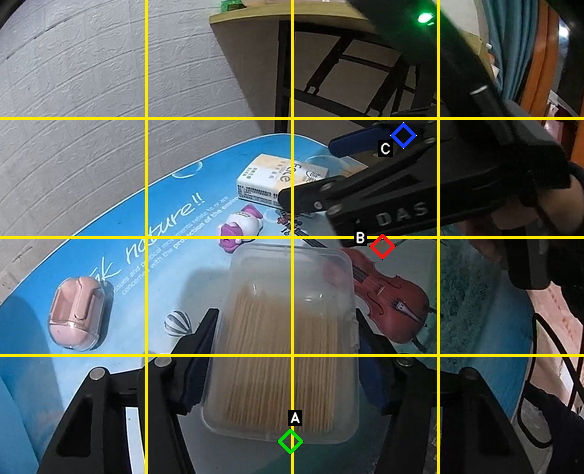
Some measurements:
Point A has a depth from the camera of 7.3 centimeters.
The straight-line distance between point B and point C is 8.7 centimeters.
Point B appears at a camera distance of 16.7 centimeters.
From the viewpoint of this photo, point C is 15.5 centimeters away.
